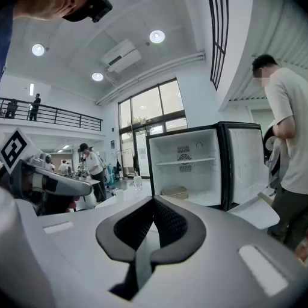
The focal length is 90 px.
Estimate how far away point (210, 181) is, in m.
0.569
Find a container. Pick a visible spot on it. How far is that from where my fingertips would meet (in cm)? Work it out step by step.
Where the fingertips would meet: at (147, 194), depth ≈ 10.7 cm
Container: at (174, 193), depth ≈ 53.0 cm
Forward = object depth − fingertip depth = 53.0 − 10.7 = 42.3 cm
Right of the fingertips ≈ 14.1 cm
Down from the fingertips ≈ 21.0 cm
Total distance = √(forward² + right² + down²) = √(42.3² + 14.1² + 21.0²) = 49.3 cm
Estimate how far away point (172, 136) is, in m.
0.493
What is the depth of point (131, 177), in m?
4.464
